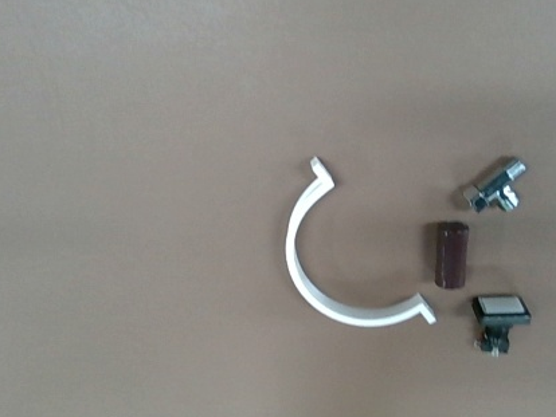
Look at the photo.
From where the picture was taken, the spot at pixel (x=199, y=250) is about 52.4 cm away.
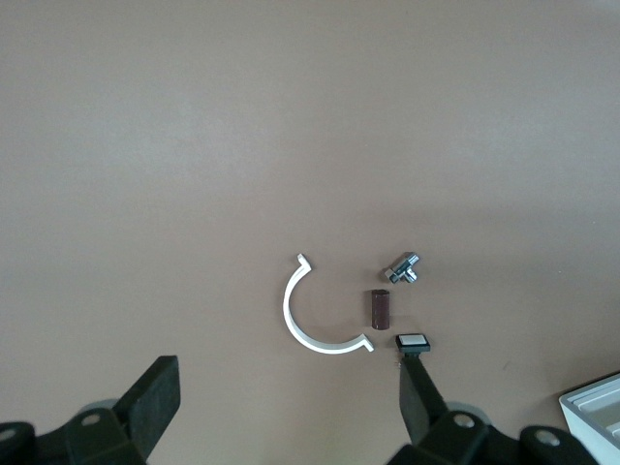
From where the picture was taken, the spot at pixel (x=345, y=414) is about 66.5 cm away.
